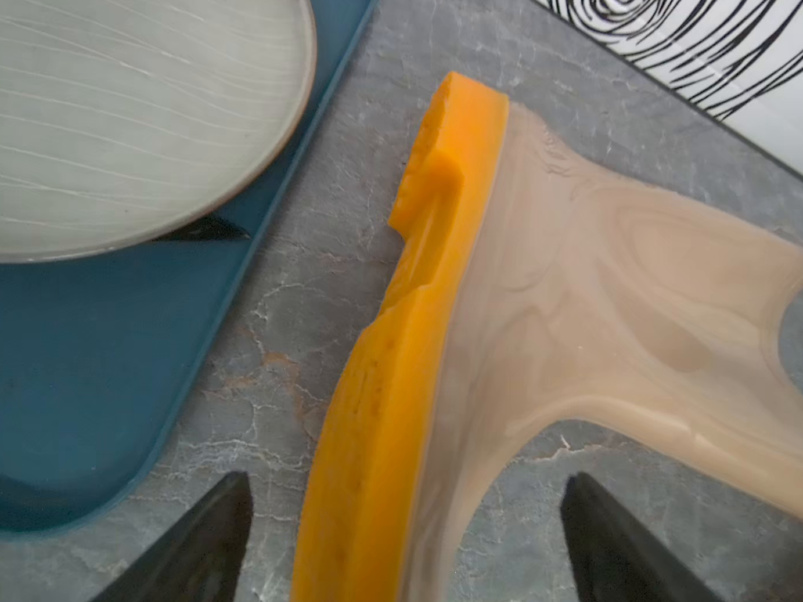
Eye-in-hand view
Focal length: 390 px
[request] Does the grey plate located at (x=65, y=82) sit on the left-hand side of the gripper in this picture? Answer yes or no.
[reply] Yes.
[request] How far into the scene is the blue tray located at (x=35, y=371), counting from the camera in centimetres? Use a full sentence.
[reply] Relative to the camera, the blue tray located at (x=35, y=371) sits at a depth of 14.5 centimeters.
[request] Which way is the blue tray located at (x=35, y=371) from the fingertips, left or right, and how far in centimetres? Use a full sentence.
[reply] The side-to-side move that centers the gripper on the blue tray located at (x=35, y=371) is 13.9 centimeters left.
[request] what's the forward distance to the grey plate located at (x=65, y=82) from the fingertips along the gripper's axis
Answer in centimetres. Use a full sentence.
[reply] Counting only the direction the gripper points, the grey plate located at (x=65, y=82) is ahead of the jaw tips by 11.8 centimeters.
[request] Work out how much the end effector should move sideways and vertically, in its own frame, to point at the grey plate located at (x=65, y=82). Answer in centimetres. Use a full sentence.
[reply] Aligning the claw with the grey plate located at (x=65, y=82) in the gripper frame takes 14.6 centimeters left and 7.8 centimeters up.
